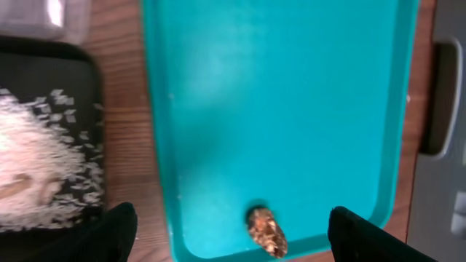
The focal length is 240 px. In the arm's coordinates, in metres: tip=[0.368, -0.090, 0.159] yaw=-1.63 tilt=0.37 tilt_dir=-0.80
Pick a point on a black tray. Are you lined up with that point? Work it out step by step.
Black tray: pixel (81, 73)
Spot straight below the gripper: (192, 135)
Error right in the picture ~ -0.100 m
Error up in the picture ~ 0.062 m
Picture right, in the arm's axes = (cos(yaw), sin(yaw)) = (cos(-1.63), sin(-1.63)) = (-0.059, -0.998)
Picture up, in the arm's axes = (-sin(yaw), cos(yaw)) = (0.998, -0.059)
Move = error right * picture right + error up * picture up = -0.100 * (-0.059, -0.998) + 0.062 * (0.998, -0.059) = (0.068, 0.096) m
New position = tip + move = (0.368, -0.090) + (0.068, 0.096) = (0.436, 0.006) m
Length of the move = sqrt(0.068**2 + 0.096**2) = 0.118 m
Lined up (within 0.02 m)? 0.118 >= 0.02, so no
